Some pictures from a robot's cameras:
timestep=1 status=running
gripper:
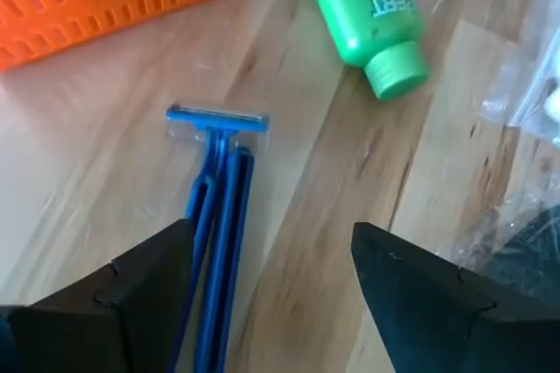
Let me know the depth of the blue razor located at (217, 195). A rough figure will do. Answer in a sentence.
The estimated depth of the blue razor located at (217, 195) from the camera is 14 cm.
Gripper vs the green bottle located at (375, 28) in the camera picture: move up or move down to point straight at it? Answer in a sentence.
To point straight at the green bottle located at (375, 28), the robot's hand shifts in its camera picture up.
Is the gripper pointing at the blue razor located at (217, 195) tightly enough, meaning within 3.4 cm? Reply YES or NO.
YES.
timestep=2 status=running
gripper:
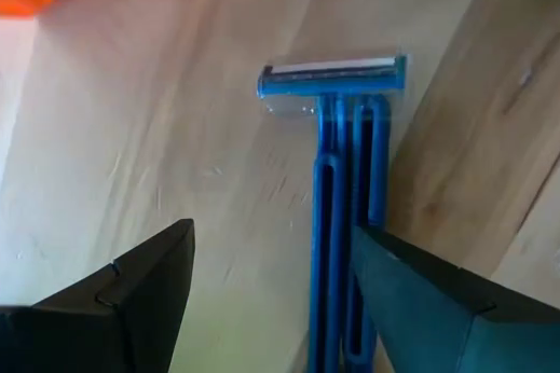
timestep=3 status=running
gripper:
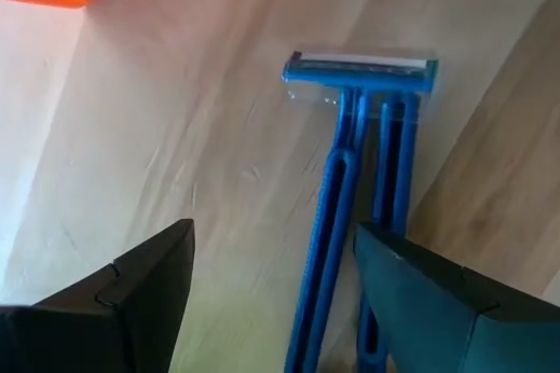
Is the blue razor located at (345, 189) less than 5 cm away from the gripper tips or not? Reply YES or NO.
YES.
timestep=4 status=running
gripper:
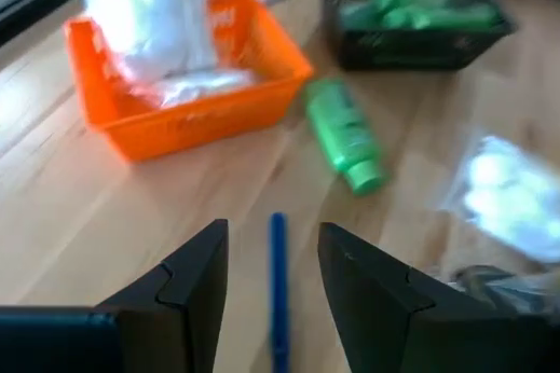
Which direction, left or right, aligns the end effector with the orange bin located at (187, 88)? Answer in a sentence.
To grasp the orange bin located at (187, 88), the jaws have to slide left.
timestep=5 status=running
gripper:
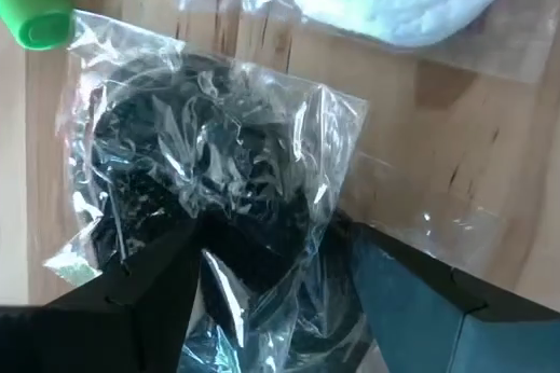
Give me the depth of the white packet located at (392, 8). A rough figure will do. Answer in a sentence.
The camera is separated from the white packet located at (392, 8) by 9 cm.
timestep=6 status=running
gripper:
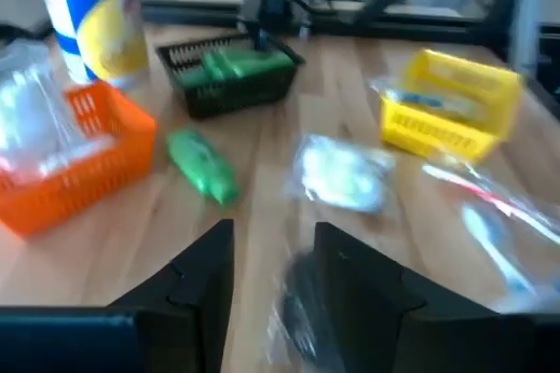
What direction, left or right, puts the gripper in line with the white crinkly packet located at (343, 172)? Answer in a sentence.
To grasp the white crinkly packet located at (343, 172), the jaws have to slide right.
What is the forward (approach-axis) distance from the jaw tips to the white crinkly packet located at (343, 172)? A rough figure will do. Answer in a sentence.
Along where the gripper points, the separation between its tips and the white crinkly packet located at (343, 172) is 20 cm.
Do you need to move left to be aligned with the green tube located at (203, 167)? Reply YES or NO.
YES.
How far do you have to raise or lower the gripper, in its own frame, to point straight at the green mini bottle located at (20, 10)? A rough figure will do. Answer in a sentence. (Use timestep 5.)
For the arm to point straight at the green mini bottle located at (20, 10), its up/down shift in the gripper's own frame is 7 cm up.
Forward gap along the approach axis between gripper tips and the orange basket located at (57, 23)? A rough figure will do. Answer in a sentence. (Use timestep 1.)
The fingertips would draw even with the orange basket located at (57, 23) after a forward move of 5 cm.
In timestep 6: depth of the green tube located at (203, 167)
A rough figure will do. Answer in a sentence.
Seen from the camera, the green tube located at (203, 167) lies at a depth of 32 cm.
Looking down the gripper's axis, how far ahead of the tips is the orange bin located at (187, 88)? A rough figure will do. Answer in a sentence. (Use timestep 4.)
Counting only the direction the gripper points, the orange bin located at (187, 88) is ahead of the jaw tips by 14 cm.
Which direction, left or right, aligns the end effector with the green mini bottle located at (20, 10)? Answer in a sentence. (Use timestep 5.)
To grasp the green mini bottle located at (20, 10), the jaws have to slide left.
